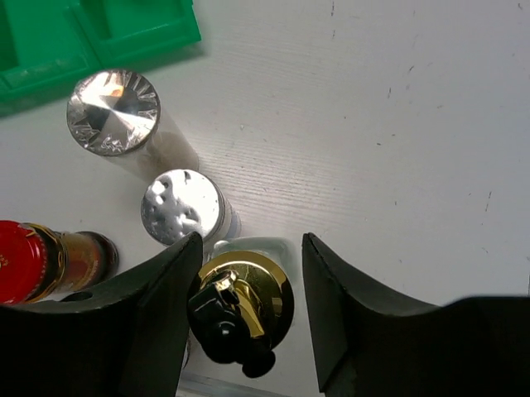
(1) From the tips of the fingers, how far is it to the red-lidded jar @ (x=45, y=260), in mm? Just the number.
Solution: 190
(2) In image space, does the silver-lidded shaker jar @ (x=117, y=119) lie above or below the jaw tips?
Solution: above
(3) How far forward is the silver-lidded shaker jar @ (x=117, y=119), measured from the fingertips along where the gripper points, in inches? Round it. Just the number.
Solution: 4
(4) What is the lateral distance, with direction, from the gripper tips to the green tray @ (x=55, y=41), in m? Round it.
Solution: left by 0.26
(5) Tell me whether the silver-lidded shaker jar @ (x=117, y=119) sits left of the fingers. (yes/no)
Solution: yes
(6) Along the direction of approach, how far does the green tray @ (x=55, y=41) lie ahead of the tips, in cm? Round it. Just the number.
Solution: 34
